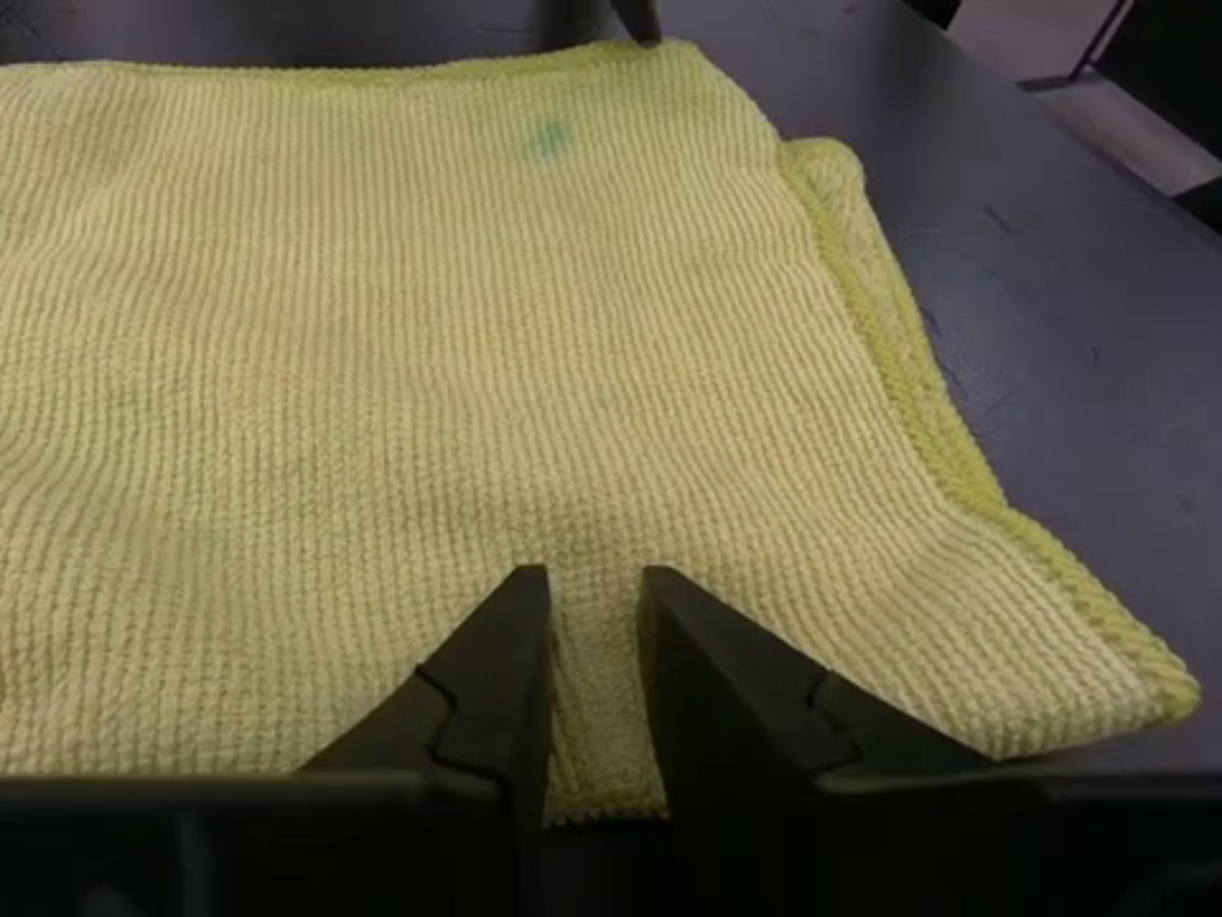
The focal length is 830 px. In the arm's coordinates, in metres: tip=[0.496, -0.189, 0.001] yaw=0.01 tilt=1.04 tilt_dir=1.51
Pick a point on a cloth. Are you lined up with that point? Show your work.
Cloth: pixel (204, 355)
Where the gripper would land, going straight down: (597, 610)
Offset right in the image ≈ -0.061 m
Offset up in the image ≈ 0.041 m
Image right, in the arm's axes = (cos(yaw), sin(yaw)) = (cos(0.01), sin(0.01)) = (1.000, 0.010)
Image up, in the arm's axes = (-sin(yaw), cos(yaw)) = (-0.010, 1.000)
Move = offset right × image right + offset up × image up = -0.061 × (1.000, 0.010) + 0.041 × (-0.010, 1.000) = (-0.061, 0.040) m
Goal = tip + move = (0.496, -0.189) + (-0.061, 0.040) = (0.435, -0.149) m
Length of the move = √((-0.061)² + 0.040²) = 0.073 m
Lined up (within 0.02 m)? 0.073 ≥ 0.02, so no
